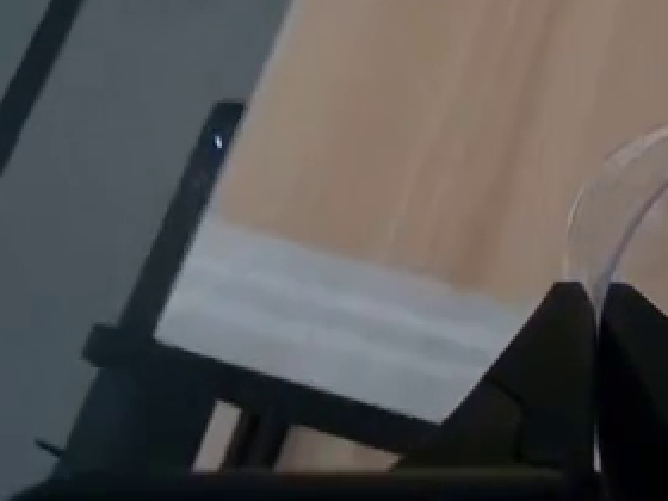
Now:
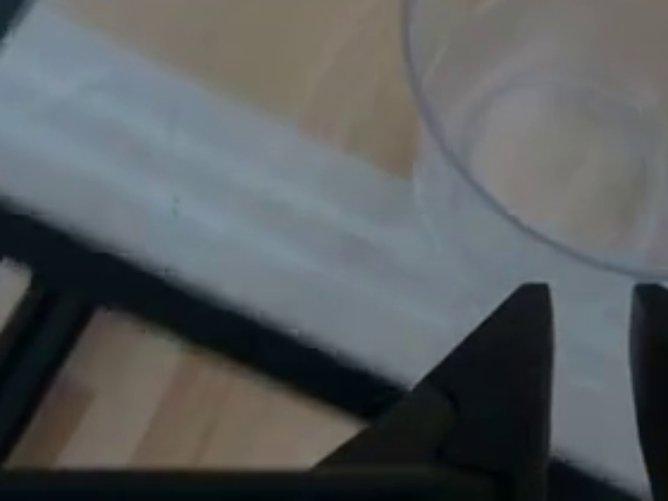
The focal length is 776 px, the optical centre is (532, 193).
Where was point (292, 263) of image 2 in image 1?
[401, 362]
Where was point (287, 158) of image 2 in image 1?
[386, 287]
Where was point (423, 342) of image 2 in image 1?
hidden
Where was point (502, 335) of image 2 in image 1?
on the gripper
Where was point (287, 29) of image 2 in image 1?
[371, 196]
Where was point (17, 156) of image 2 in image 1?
[212, 323]
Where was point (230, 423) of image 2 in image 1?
out of view
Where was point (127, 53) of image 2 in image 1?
[269, 238]
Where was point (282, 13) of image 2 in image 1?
[365, 185]
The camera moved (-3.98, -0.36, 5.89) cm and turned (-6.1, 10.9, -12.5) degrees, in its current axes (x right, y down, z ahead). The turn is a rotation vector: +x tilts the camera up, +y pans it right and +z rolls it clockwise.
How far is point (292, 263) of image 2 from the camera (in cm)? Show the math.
Same point in image 1: (401, 362)
Lens distortion: small
Corrected for the turn = (401, 362) rotated by (6.1, -10.9, 12.5) degrees = (220, 235)
Disparity in x = 220 - 292 = -72 px
Pixels from centre = 220 - 532 = -312 px
Depth = (focal length * move right - pixels from centre * move ahead) / disparity = (776 * (-3.98) - (-312) * 5.89) / (-72) = (-3088.48 - (-1837.68)) / (-72) = -1250.8 / (-72) = 17.4 cm
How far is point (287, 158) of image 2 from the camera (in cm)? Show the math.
Same point in image 1: (386, 287)
Lens distortion: small
Corrected for the turn = (386, 287) rotated by (6.1, -10.9, 12.5) degrees = (219, 155)
Disparity in x = 219 - 287 = -68 px
Pixels from centre = 219 - 532 = -313 px
Depth = (focal length * move right - pixels from centre * move ahead) / disparity = (776 * (-3.98) - (-313) * 5.89) / (-68) = (-3088.48 - (-1843.57)) / (-68) = -1244.91 / (-68) = 18.3 cm
